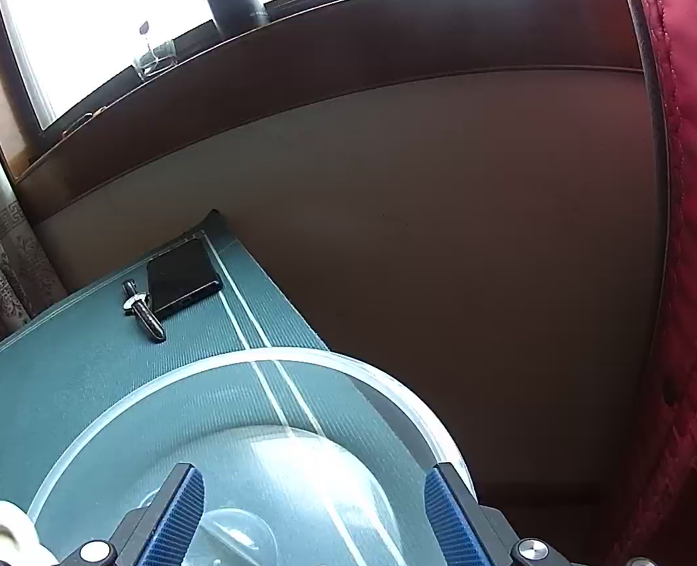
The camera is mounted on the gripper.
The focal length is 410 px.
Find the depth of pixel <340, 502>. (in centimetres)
16.5 cm
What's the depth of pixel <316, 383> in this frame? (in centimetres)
23.4 cm
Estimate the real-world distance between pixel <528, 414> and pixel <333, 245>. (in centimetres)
42.0 cm
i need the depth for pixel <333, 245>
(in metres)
0.550 m
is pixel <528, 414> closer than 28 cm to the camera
no
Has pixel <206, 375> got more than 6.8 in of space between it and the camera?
yes
